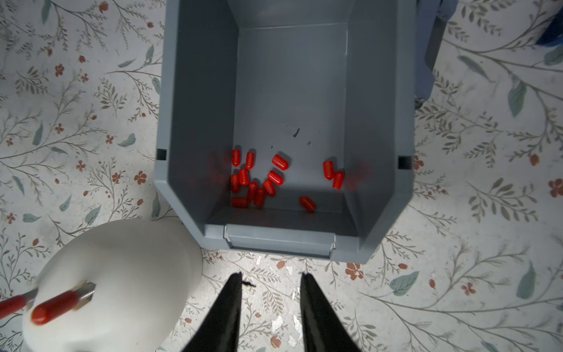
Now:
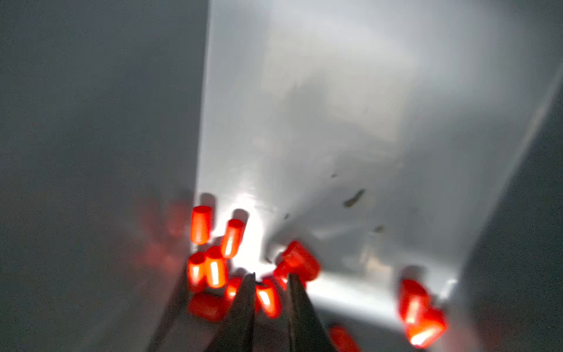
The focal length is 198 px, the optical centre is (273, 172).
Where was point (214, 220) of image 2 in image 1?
[241, 156]
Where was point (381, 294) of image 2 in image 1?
[318, 174]
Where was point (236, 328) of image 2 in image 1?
on the gripper
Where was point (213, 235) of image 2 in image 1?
[241, 163]
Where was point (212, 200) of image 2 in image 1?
[239, 148]
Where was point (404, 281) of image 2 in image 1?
[326, 162]
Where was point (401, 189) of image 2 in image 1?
[312, 125]
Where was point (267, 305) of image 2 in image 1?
[269, 190]
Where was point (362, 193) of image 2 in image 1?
[299, 129]
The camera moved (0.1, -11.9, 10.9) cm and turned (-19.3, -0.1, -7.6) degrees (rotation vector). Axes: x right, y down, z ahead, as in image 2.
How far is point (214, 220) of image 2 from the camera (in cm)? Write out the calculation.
In image 1: (241, 156)
Lens distortion: small
Corrected for the turn = (241, 156) rotated by (19.3, 0.1, 7.6) degrees = (246, 80)
Parallax in y = 80 − 220 = -140 px
Pixels from centre = 80 − 172 = -92 px
Depth = (focal length × move down − pixels from centre × move ahead) ÷ parallax = (198 × (-11.9) − (-92) × 10.9) ÷ (-140) = (-2356.2 − (-1002.8)) ÷ (-140) = -1353.4 ÷ (-140) = 9.7 cm
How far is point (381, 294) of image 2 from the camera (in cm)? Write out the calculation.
In image 1: (318, 174)
Lens distortion: small, but non-square pixels can throw off triangulation
Depth by eye ≈ 9.6 cm
